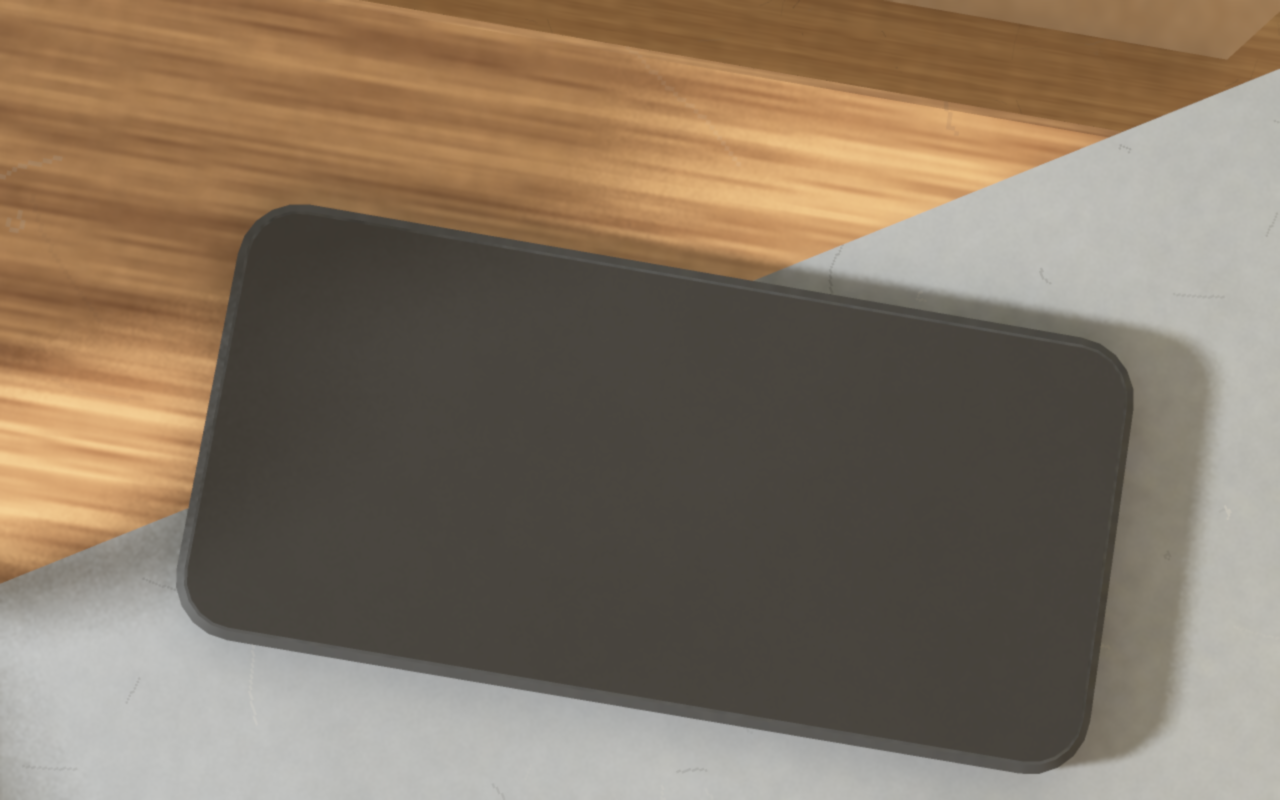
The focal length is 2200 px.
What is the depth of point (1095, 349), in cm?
36.0
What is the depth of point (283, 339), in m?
0.355
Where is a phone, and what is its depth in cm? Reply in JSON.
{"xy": [658, 489], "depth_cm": 35.4}
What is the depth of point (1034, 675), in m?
0.353
